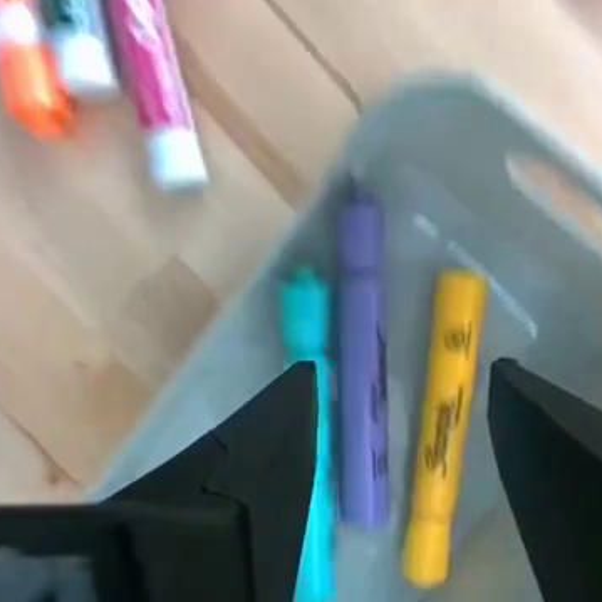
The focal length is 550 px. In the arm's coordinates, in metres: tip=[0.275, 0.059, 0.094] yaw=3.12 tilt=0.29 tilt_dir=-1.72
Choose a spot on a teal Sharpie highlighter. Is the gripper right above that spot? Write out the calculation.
Teal Sharpie highlighter: pixel (306, 290)
Spot straight below the gripper: (382, 330)
Gap right in the image ≈ -0.026 m
Gap up in the image ≈ 0.014 m
Image right, in the arm's axes = (cos(yaw), sin(yaw)) = (cos(3.12), sin(3.12)) = (-1.000, 0.022)
Image up, in the arm's axes = (-sin(yaw), cos(yaw)) = (-0.022, -1.000)
Move = gap right × image right + gap up × image up = -0.026 × (-1.000, 0.022) + 0.014 × (-0.022, -1.000) = (0.026, -0.015) m
Goal = tip + move = (0.275, 0.059) + (0.026, -0.015) = (0.301, 0.044) m
Distance to move = √(0.026² + (-0.015)²) = 0.030 m
Lined up (within 0.02 m)? 0.030 ≥ 0.02, so no
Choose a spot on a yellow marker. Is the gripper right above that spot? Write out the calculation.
Yellow marker: pixel (461, 285)
Spot straight below the gripper: (382, 330)
Gap right in the image ≈ 0.028 m
Gap up in the image ≈ 0.016 m
Image right, in the arm's axes = (cos(yaw), sin(yaw)) = (cos(3.12), sin(3.12)) = (-1.000, 0.022)
Image up, in the arm's axes = (-sin(yaw), cos(yaw)) = (-0.022, -1.000)
Move = gap right × image right + gap up × image up = 0.028 × (-1.000, 0.022) + 0.016 × (-0.022, -1.000) = (-0.028, -0.015) m
Goal = tip + move = (0.275, 0.059) + (-0.028, -0.015) = (0.247, 0.044) m
Distance to move = √((-0.028)² + (-0.015)²) = 0.032 m
Lined up (within 0.02 m)? 0.032 ≥ 0.02, so no
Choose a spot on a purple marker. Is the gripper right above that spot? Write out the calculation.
Purple marker: pixel (361, 361)
Spot straight below the gripper: (382, 330)
Gap right in the image ≈ -0.008 m
Gap up in the image ≈ -0.011 m
Image right, in the arm's axes = (cos(yaw), sin(yaw)) = (cos(3.12), sin(3.12)) = (-1.000, 0.022)
Image up, in the arm's axes = (-sin(yaw), cos(yaw)) = (-0.022, -1.000)
Move = gap right × image right + gap up × image up = -0.008 × (-1.000, 0.022) + (-0.011) × (-0.022, -1.000) = (0.008, 0.011) m
Goal = tip + move = (0.275, 0.059) + (0.008, 0.011) = (0.283, 0.070) m
Distance to move = √(0.008² + 0.011²) = 0.014 m
Lined up (within 0.02 m)? 0.014 < 0.02, so yes
